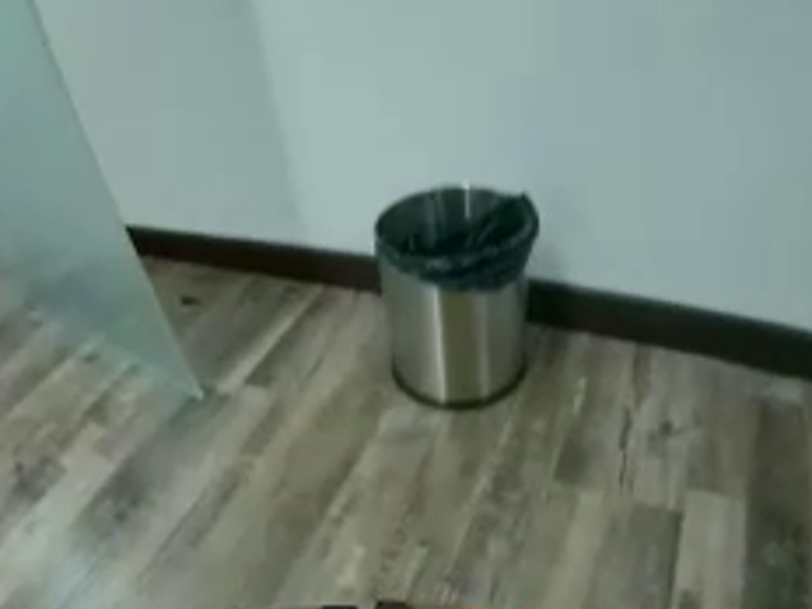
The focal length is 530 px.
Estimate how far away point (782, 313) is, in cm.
77.9
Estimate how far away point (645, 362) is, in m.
0.910
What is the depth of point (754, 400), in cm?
80.7
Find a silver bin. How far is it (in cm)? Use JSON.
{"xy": [463, 306], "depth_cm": 75.7}
